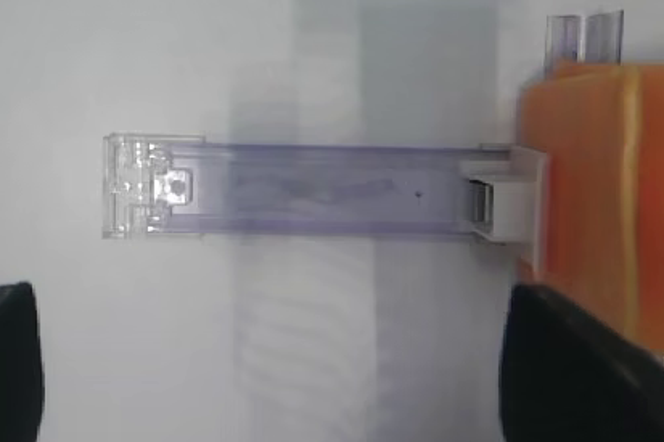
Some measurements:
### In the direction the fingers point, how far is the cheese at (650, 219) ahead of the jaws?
8.3 cm

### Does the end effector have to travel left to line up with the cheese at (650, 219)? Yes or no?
no

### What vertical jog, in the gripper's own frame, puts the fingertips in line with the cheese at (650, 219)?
2.7 cm down

